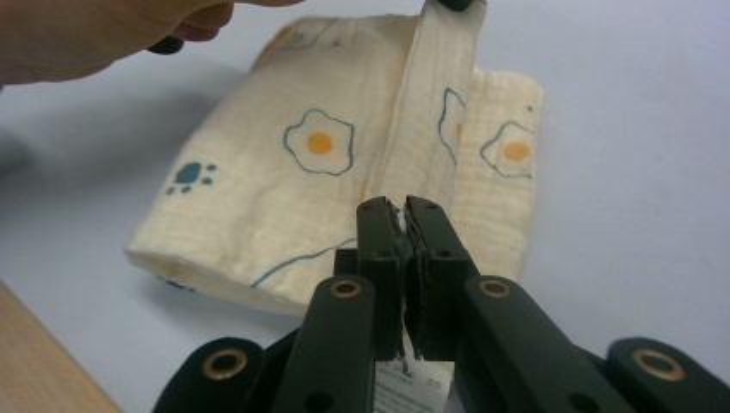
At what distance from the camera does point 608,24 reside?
22.4cm

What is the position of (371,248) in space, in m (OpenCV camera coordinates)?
(0.001, 0.009, 0.079)

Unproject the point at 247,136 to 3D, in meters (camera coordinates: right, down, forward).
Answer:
(-0.048, -0.029, 0.154)

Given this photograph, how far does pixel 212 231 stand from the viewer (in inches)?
4.60

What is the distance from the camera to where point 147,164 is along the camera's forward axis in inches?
7.49

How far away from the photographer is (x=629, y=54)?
208 millimetres

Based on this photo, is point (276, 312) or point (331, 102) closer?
point (276, 312)

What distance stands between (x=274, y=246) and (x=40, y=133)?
7.33 inches

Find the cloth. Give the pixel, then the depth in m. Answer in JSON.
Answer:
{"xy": [431, 110], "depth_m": 0.131}

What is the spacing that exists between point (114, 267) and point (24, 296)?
3.7cm

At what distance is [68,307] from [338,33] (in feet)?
0.553

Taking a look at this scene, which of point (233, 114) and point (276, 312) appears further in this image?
point (233, 114)

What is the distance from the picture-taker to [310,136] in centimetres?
15.3

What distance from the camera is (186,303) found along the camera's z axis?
14.9 centimetres

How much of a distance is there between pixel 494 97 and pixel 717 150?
0.101m

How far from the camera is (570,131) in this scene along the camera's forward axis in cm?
17.9

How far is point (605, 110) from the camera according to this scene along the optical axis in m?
0.185

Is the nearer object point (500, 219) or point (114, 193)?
point (500, 219)
